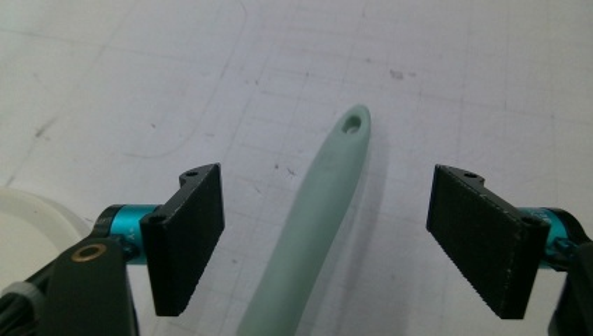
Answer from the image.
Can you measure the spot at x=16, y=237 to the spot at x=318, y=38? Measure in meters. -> 0.212
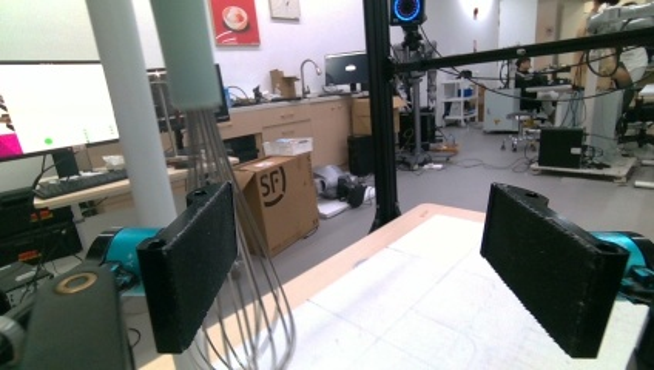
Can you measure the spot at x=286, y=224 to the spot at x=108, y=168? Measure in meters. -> 0.980
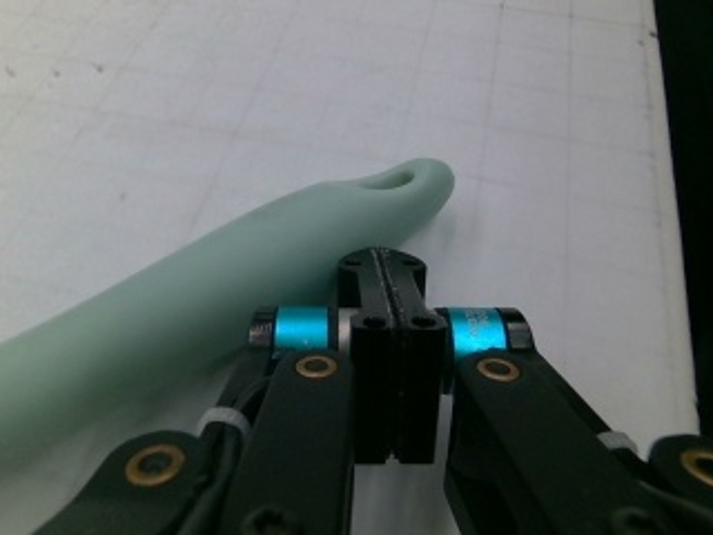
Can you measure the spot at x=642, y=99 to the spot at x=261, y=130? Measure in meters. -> 0.119
